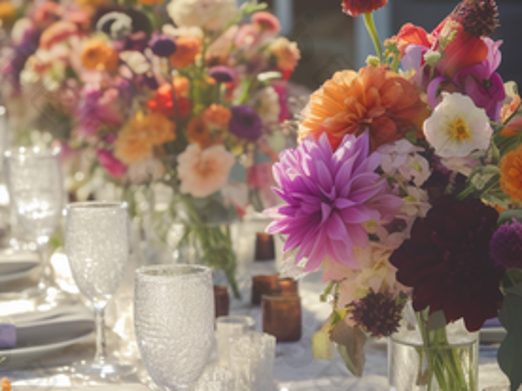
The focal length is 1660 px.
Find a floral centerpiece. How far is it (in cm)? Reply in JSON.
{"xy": [176, 101], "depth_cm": 185.4}
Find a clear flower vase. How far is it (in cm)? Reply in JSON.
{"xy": [435, 388], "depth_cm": 130.4}
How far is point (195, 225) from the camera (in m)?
1.884
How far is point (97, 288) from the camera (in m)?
1.561
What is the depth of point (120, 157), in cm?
184.2
